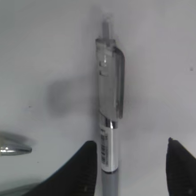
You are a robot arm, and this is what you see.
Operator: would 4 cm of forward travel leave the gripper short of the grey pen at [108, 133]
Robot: no
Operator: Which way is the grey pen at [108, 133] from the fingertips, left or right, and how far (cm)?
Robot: left: 1.5 cm
